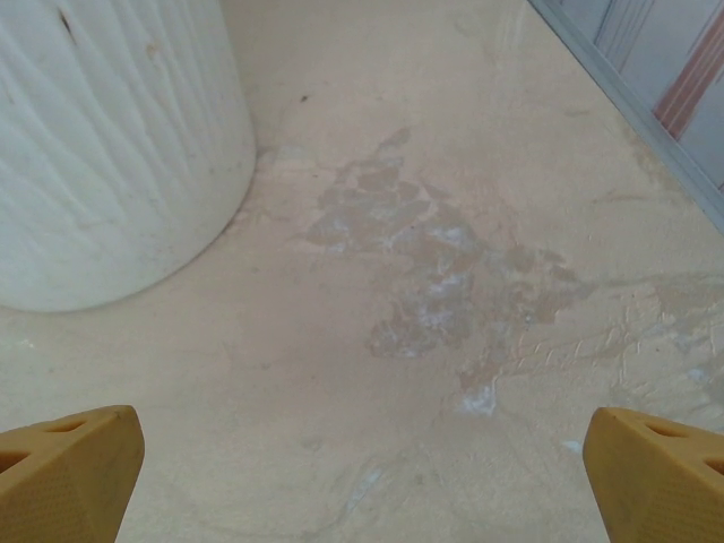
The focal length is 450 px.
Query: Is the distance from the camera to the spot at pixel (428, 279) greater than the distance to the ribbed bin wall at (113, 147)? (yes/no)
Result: yes
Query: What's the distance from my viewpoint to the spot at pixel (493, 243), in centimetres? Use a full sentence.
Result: Measured from the camera, the spot at pixel (493, 243) is 27.2 centimetres away.
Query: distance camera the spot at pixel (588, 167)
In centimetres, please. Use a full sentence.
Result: The spot at pixel (588, 167) lies at roughly 29.7 centimetres from the camera.
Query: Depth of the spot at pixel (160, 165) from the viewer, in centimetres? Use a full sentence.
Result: The camera sees the spot at pixel (160, 165) at a depth of 20.8 centimetres.
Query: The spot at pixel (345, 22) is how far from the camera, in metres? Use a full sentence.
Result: The spot at pixel (345, 22) is at a depth of 0.403 metres.
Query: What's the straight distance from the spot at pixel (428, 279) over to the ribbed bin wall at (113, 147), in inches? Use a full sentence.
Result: A string stretched from the spot at pixel (428, 279) to the ribbed bin wall at (113, 147) would measure 6.8 inches.
